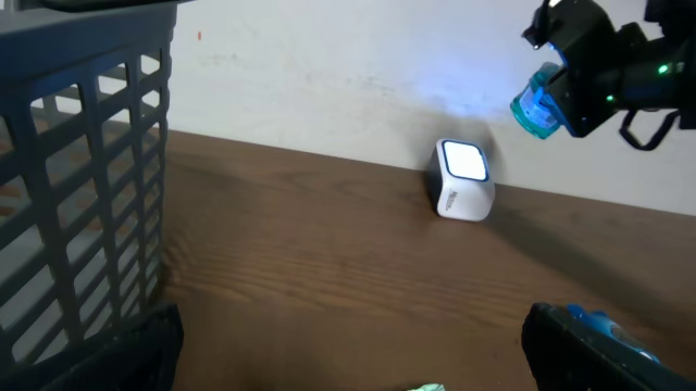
* **closest between pixel (x=283, y=231) and pixel (x=81, y=66):** Pixel (x=81, y=66)
* **pixel (x=495, y=332) to pixel (x=667, y=351) dist:** 226 millimetres
* **pixel (x=570, y=26) depth from viewpoint:** 324 millimetres
